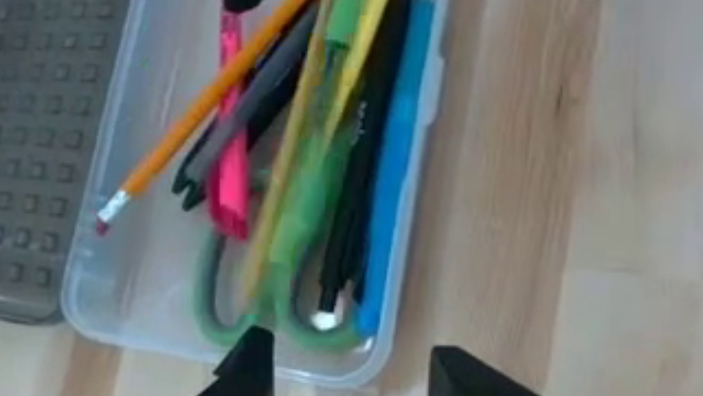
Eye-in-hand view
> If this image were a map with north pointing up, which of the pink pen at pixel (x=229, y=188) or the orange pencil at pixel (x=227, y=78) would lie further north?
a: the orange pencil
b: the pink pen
a
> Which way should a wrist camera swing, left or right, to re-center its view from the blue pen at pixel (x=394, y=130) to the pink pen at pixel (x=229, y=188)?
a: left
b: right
a
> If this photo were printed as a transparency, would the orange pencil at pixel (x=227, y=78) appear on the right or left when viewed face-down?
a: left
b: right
b
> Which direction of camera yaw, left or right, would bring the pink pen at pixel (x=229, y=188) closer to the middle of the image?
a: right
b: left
b
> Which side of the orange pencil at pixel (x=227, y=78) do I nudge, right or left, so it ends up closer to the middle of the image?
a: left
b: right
a
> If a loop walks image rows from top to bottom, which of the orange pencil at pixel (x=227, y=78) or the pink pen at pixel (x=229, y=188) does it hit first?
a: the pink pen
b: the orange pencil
b
